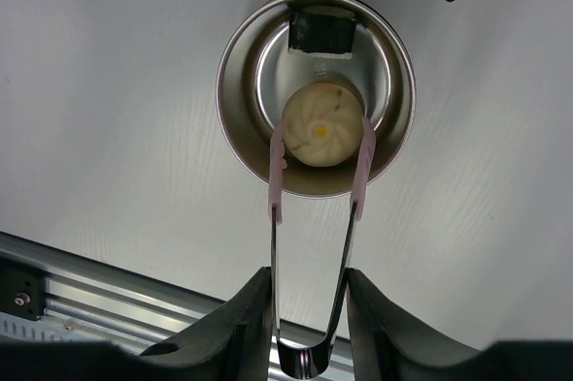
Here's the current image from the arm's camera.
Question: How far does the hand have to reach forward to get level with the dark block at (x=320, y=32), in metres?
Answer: roughly 0.148 metres

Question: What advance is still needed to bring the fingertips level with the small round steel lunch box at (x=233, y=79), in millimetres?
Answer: roughly 145 millimetres

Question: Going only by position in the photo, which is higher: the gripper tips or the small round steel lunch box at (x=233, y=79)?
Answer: the small round steel lunch box at (x=233, y=79)

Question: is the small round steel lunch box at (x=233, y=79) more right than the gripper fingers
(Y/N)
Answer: N

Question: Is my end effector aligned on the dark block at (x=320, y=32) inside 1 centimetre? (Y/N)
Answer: N

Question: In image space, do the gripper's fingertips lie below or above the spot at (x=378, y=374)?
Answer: above

